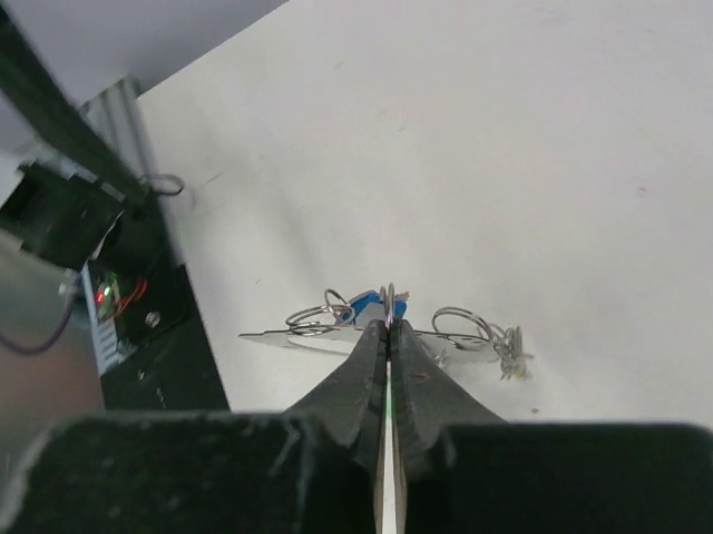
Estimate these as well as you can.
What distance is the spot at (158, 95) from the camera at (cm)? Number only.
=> 66.1
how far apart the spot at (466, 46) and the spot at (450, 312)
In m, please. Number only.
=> 0.297
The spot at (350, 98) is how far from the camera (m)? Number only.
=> 0.537
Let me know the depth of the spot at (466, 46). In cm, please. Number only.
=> 50.8
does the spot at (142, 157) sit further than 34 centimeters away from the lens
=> Yes
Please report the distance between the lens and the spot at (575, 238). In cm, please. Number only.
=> 38.8
